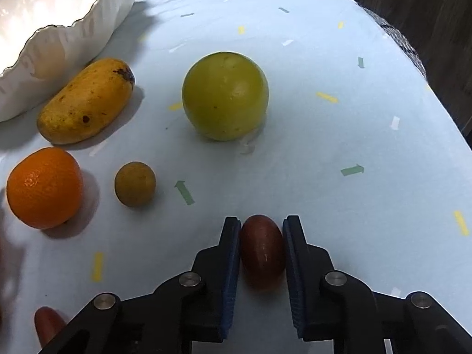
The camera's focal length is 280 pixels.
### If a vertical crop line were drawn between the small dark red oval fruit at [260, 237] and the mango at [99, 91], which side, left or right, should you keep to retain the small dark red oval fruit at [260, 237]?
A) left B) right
B

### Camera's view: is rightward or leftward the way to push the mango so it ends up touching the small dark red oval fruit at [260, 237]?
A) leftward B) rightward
B

